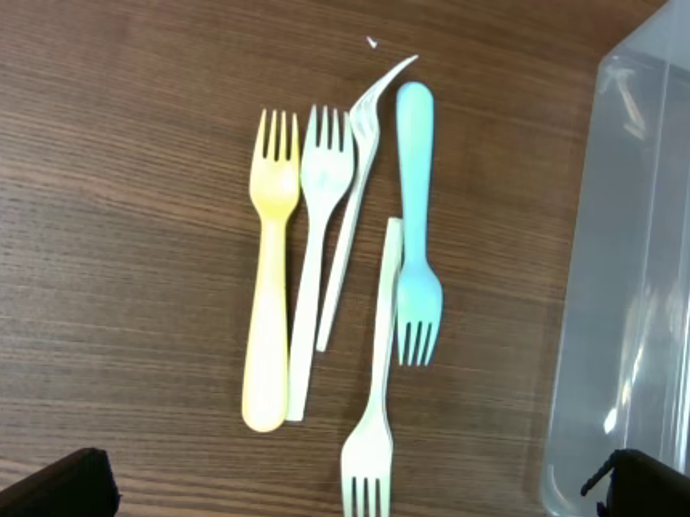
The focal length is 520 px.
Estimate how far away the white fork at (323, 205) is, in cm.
28.0
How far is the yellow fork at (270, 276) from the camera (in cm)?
26.8
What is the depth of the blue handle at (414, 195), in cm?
29.7
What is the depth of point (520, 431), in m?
0.292
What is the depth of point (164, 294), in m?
0.252
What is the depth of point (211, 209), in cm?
26.2
